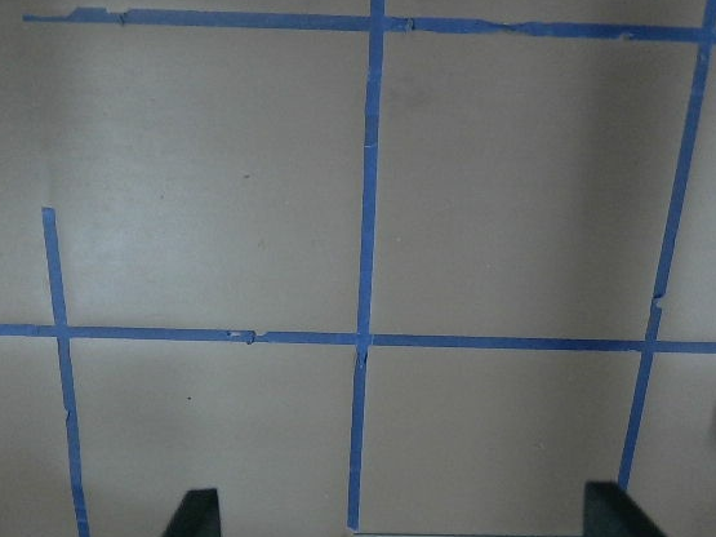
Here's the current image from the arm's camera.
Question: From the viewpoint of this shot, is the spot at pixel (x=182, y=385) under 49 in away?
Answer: yes

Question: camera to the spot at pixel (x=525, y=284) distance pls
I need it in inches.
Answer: Around 19.0 in.

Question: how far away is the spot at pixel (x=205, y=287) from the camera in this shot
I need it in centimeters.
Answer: The camera is 47.8 cm from the spot at pixel (x=205, y=287).

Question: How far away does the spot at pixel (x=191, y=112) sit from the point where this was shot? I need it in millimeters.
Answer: I'd estimate 443 mm.

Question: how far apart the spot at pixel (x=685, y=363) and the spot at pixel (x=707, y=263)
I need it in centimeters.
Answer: Close to 8.7 cm.

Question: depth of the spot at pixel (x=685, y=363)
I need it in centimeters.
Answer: About 50.3 cm from the camera.

